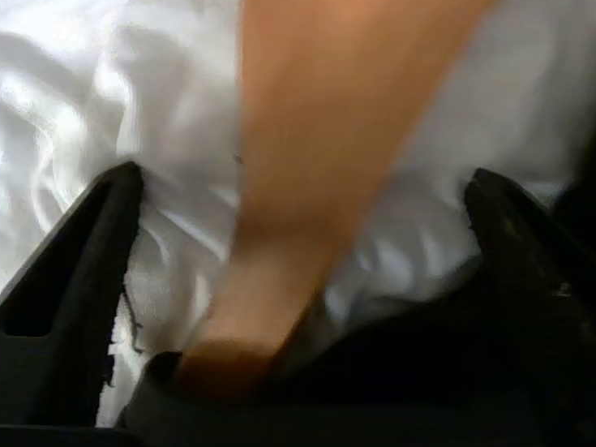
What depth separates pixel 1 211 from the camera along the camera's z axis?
12.5cm

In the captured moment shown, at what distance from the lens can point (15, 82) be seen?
0.384 ft

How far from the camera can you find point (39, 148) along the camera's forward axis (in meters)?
0.12

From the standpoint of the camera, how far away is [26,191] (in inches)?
4.91
